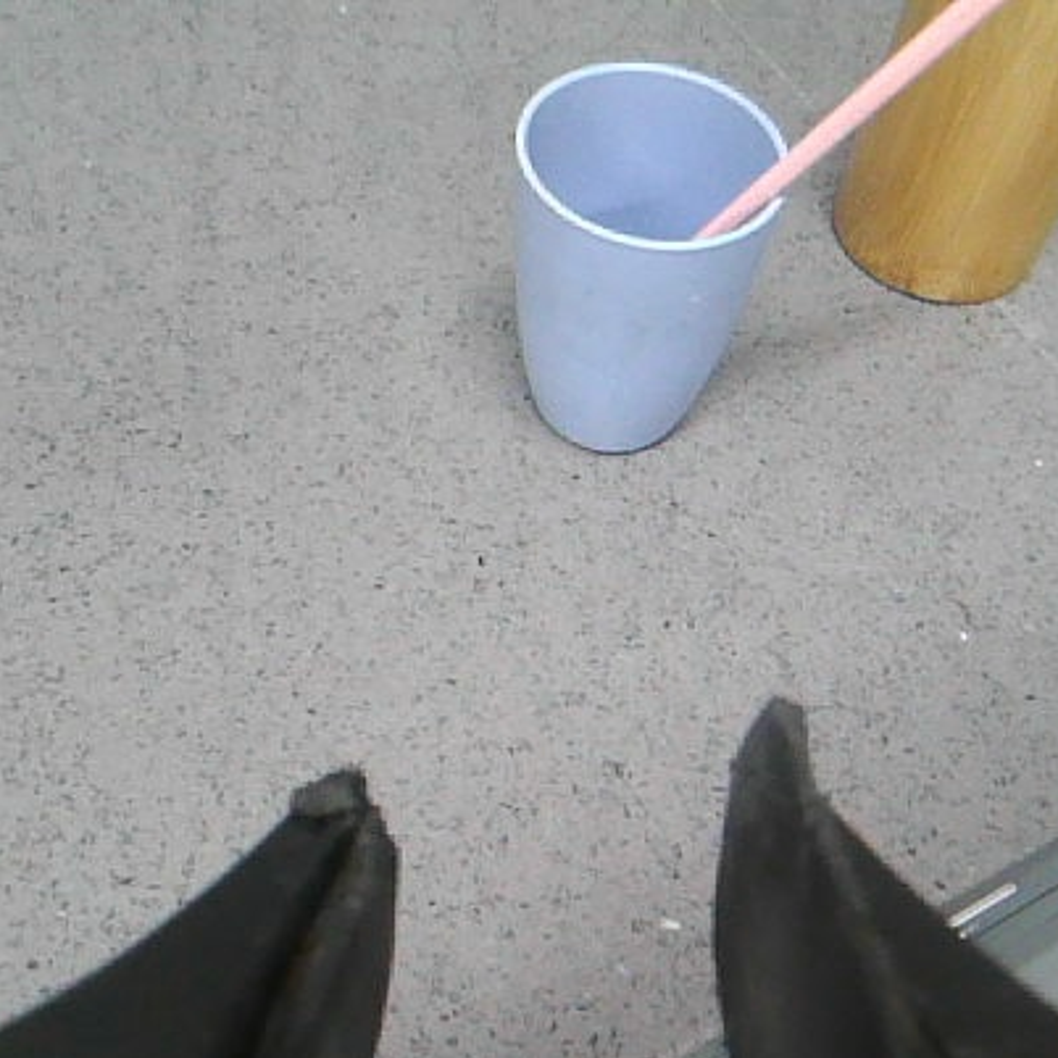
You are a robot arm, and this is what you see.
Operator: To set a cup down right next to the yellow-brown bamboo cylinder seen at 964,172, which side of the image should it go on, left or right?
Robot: Right.
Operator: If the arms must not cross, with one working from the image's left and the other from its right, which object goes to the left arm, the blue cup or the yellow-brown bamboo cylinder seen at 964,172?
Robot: The blue cup.
